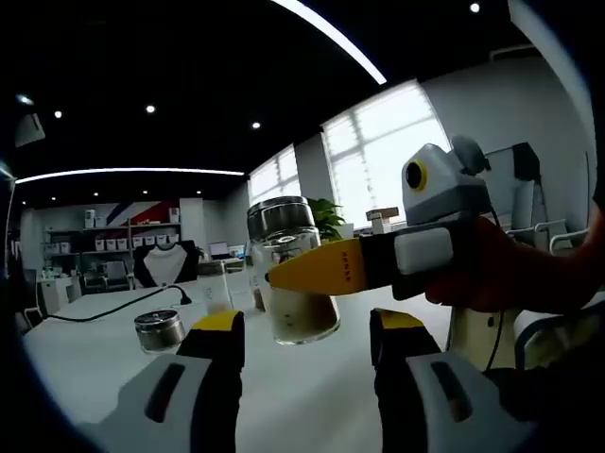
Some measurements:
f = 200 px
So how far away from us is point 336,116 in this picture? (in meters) The distance between the lens and point 336,116 is 2.73 m.
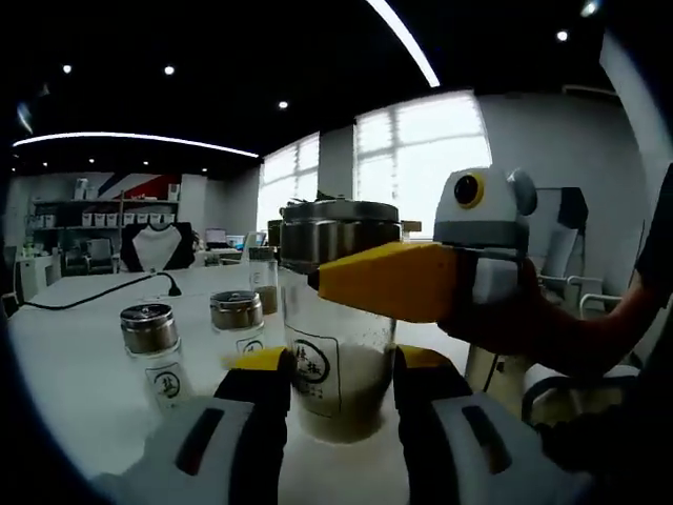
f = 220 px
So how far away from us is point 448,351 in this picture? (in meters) The distance between the lens and point 448,351 is 0.23 m.
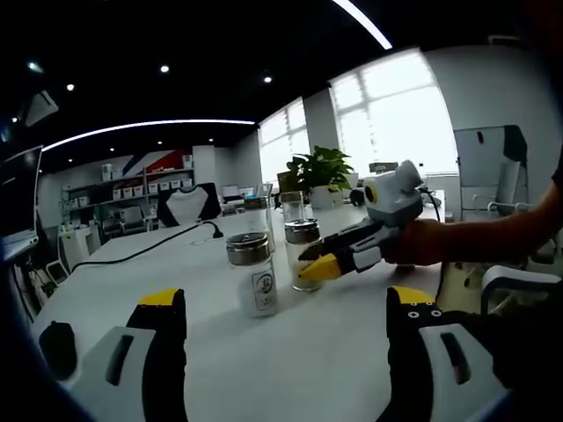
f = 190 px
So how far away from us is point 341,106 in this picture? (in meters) The distance between the lens and point 341,106 is 2.51 m.
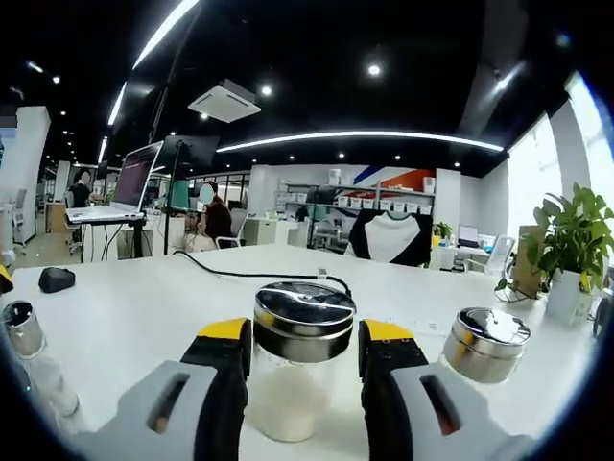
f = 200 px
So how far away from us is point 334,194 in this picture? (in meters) The distance between the lens and point 334,194 is 3.69 m.
